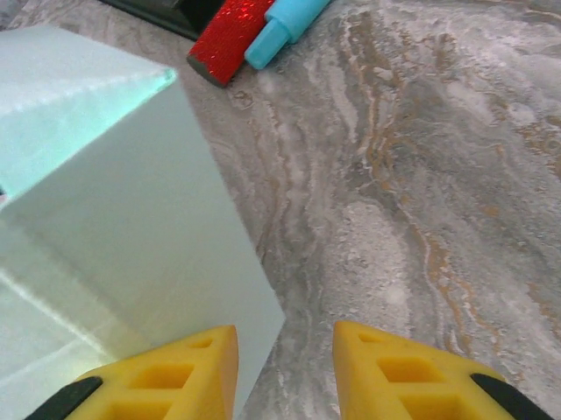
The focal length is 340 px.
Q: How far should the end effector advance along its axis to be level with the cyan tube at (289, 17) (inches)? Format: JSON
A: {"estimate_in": 9.2}
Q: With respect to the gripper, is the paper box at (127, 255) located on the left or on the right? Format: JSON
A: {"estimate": "left"}
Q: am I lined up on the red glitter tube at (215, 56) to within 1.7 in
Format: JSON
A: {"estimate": false}
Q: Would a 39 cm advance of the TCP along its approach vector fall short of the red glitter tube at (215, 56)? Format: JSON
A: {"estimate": false}
